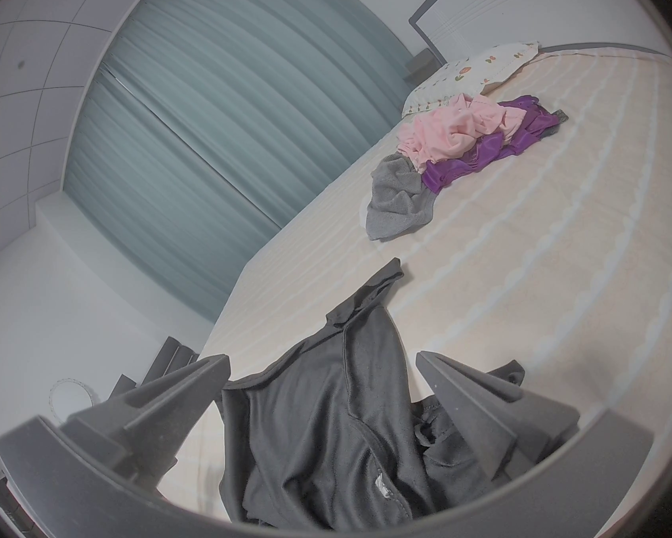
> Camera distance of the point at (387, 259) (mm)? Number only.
364
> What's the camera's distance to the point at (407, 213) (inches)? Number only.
14.1
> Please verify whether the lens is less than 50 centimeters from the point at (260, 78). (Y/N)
N
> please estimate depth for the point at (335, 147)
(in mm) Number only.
1344
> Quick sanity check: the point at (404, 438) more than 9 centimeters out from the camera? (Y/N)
Y
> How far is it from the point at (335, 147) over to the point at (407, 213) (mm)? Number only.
1261
